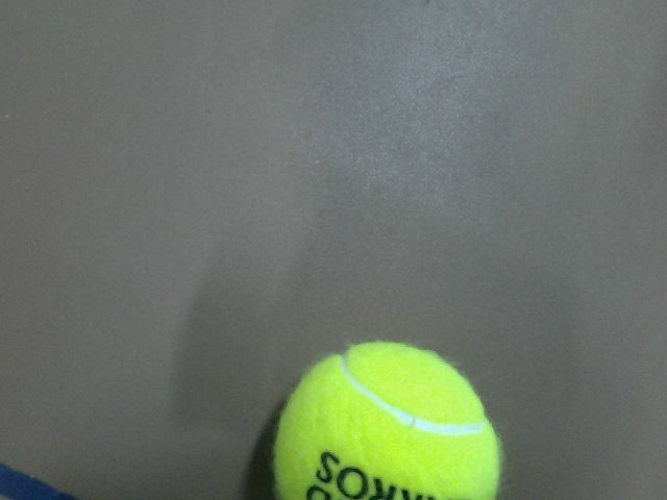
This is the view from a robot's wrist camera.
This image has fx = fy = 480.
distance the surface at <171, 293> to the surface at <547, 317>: 6.0 inches
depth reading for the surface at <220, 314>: 7.4 inches
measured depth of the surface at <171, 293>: 7.4 inches
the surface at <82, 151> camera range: 7.5 inches
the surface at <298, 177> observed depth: 7.7 inches
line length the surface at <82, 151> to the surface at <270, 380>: 4.6 inches
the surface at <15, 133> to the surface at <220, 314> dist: 4.3 inches
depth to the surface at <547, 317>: 7.8 inches
